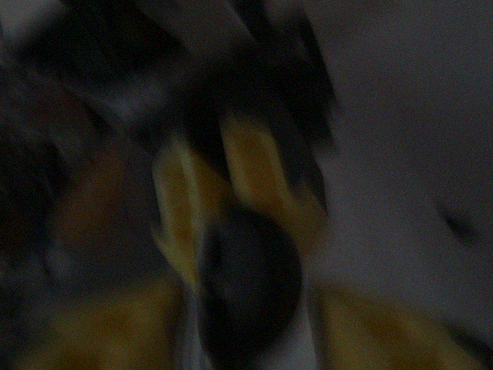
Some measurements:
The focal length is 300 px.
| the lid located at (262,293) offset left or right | right: 3 mm |
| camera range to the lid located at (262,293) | 73 mm |
